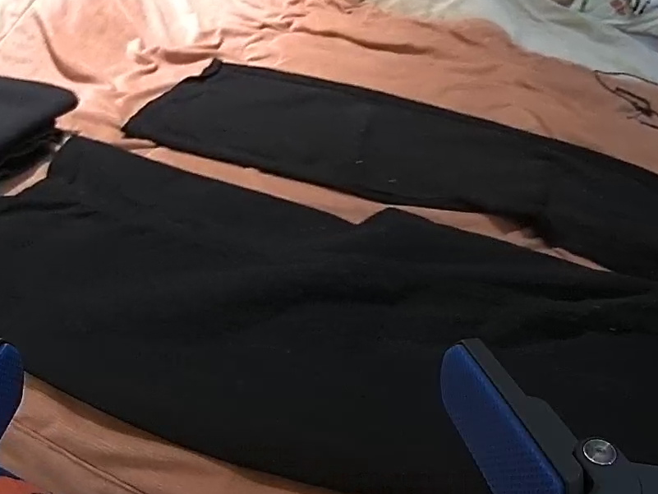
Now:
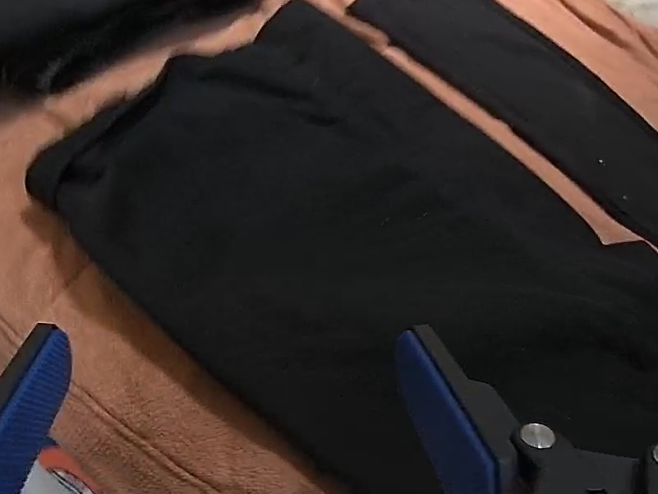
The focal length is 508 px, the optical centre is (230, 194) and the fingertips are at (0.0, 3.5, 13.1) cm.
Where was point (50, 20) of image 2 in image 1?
out of view
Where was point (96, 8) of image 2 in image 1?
out of view
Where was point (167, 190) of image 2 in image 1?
out of view
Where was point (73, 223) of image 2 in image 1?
out of view
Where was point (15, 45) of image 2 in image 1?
out of view
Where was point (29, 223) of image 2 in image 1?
out of view
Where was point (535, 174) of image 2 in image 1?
[271, 195]
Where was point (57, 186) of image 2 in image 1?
out of view
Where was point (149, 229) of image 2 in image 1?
out of view
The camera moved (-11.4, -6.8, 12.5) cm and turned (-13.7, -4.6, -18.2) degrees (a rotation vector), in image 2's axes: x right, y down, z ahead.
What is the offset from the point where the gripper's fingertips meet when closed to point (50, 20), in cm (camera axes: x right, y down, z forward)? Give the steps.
In image 1: out of view, so can't triangulate
Depth ≈ 20.2 cm
Right of the camera ≈ -7.9 cm
Down from the camera ≈ -7.6 cm
From the fingertips = (right, down, depth) - fingertips = (-7.9, -7.6, 20.2) - (0.0, 3.5, 13.1) = (-7.9, -11.1, 7.1) cm
Is that point where the fingertips would close? no
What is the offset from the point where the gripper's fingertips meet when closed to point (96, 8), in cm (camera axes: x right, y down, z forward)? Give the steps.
In image 1: out of view, so can't triangulate
Depth ≈ 21.9 cm
Right of the camera ≈ -6.2 cm
Down from the camera ≈ -8.6 cm
From the fingertips = (right, down, depth) - fingertips = (-6.2, -8.6, 21.9) - (0.0, 3.5, 13.1) = (-6.2, -12.1, 8.8) cm
Is that point where the fingertips would close? no
